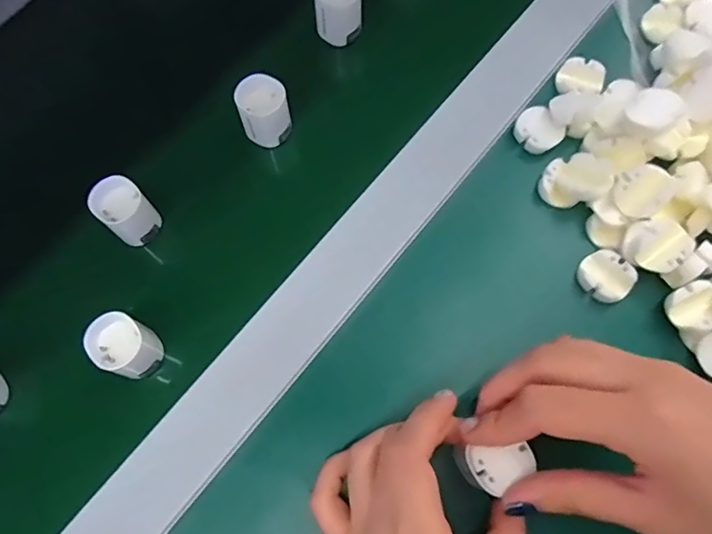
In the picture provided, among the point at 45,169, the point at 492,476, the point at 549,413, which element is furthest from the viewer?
the point at 45,169

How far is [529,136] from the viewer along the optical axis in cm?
32.4

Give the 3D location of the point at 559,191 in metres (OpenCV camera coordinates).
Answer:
(0.116, -0.043, 0.315)

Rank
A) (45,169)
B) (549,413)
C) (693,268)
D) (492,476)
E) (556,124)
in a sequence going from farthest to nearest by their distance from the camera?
1. (45,169)
2. (556,124)
3. (693,268)
4. (492,476)
5. (549,413)

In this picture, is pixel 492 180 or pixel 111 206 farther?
pixel 492 180

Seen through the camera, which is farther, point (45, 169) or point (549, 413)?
point (45, 169)

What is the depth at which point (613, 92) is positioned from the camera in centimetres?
33.4

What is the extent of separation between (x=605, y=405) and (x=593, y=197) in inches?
5.60

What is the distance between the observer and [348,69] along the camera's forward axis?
0.399 meters

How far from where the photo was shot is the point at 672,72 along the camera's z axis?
320 mm

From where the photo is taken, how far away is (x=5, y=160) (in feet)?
2.037

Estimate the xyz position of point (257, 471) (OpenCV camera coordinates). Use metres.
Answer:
(-0.052, 0.108, 0.279)

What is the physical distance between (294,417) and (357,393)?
4.0cm

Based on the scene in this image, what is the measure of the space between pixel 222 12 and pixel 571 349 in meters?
1.129

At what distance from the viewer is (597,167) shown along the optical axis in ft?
1.017

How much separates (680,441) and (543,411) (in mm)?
44

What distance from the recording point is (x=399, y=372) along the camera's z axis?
0.320m

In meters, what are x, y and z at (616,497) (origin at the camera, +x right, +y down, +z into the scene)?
(0.101, 0.090, 0.216)

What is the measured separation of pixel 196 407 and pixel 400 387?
0.386 feet

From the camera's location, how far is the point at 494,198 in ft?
1.075

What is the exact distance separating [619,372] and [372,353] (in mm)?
141

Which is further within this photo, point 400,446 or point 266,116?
point 266,116

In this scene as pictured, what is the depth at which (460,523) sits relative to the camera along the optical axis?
24.9 centimetres
